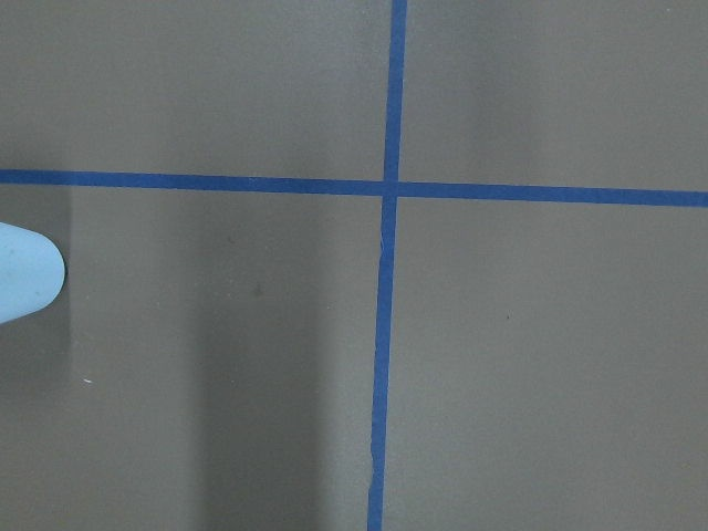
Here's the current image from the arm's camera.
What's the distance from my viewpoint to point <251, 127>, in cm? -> ~35.1cm
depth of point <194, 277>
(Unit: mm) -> ~356mm
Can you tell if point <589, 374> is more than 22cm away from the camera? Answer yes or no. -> yes
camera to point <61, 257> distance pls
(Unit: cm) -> ~35.8cm
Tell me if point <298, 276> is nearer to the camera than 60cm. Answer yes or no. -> yes
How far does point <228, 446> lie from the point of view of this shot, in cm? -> ~35.9cm
